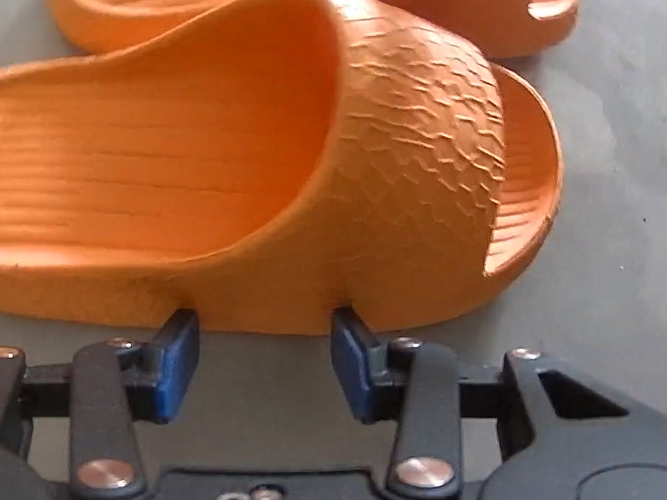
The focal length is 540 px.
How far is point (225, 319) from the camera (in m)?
0.133
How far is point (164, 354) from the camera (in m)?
0.101
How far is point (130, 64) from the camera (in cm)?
15.1
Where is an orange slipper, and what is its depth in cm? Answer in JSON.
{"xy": [336, 175], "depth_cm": 11.0}
